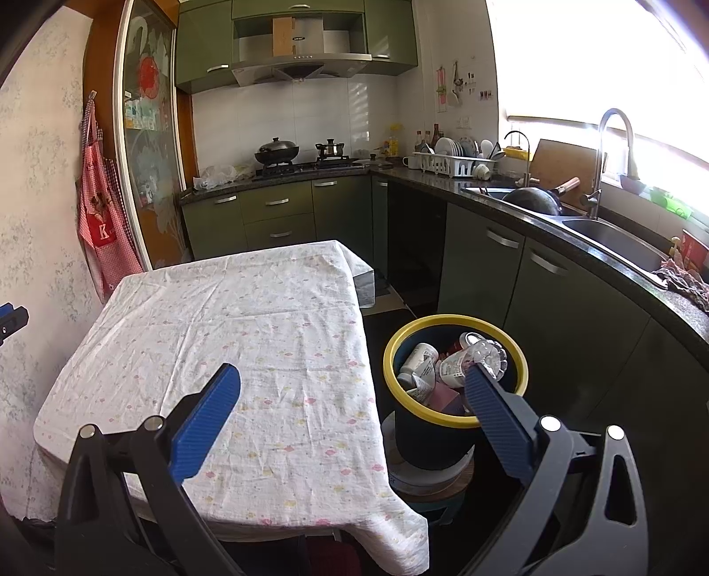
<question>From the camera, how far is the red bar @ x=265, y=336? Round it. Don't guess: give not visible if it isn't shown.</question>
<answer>not visible</answer>
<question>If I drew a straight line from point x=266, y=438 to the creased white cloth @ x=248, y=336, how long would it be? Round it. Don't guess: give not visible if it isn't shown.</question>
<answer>Roughly 18 cm in a straight line.</answer>
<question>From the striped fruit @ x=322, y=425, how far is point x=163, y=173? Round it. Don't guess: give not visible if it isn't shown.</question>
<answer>not visible</answer>
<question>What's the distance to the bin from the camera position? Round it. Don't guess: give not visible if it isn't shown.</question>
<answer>The depth is 36 cm.</answer>
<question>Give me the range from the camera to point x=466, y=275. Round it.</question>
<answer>Maybe 93 cm.</answer>
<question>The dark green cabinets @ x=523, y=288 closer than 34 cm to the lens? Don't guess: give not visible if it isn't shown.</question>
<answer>no</answer>
